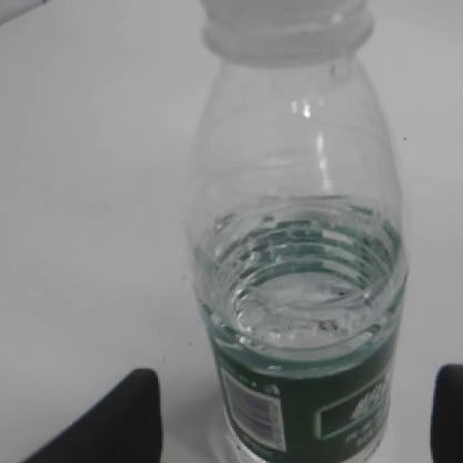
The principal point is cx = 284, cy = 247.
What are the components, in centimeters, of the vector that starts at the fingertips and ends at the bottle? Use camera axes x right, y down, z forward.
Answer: (0.6, -1.3, 2.0)
